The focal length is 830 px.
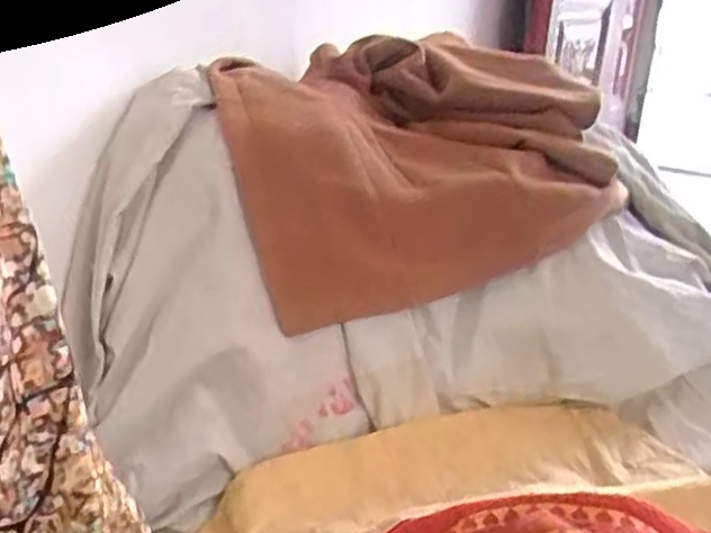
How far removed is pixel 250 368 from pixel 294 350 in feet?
0.163

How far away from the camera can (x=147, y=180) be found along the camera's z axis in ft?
2.937

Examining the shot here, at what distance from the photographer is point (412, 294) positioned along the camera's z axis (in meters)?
0.905

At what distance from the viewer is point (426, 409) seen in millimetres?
878

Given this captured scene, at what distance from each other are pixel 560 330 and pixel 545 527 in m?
0.335

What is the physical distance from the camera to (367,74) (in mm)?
1135

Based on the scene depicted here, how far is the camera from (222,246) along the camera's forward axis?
0.853 metres

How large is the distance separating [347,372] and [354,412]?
43 mm

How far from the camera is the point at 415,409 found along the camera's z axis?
87.4 cm

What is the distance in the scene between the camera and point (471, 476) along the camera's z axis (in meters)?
0.798

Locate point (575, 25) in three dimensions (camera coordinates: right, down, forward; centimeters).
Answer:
(69.8, -76.6, 264.6)

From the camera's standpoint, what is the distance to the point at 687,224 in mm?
1053

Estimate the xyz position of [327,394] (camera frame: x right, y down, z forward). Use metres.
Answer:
(-0.029, 0.134, 0.871)

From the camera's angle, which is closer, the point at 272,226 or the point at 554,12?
the point at 272,226

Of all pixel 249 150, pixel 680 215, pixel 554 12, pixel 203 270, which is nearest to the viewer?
pixel 203 270

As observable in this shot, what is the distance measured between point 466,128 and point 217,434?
0.494m

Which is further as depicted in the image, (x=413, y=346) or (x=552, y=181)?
(x=552, y=181)

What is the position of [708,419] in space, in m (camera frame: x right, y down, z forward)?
(0.401, 0.175, 0.951)

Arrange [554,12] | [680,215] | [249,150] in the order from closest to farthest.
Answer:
[249,150], [680,215], [554,12]

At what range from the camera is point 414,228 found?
93.0cm

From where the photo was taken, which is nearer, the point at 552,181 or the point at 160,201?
the point at 160,201

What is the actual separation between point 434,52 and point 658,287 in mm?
437

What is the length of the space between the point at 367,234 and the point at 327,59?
1.274ft
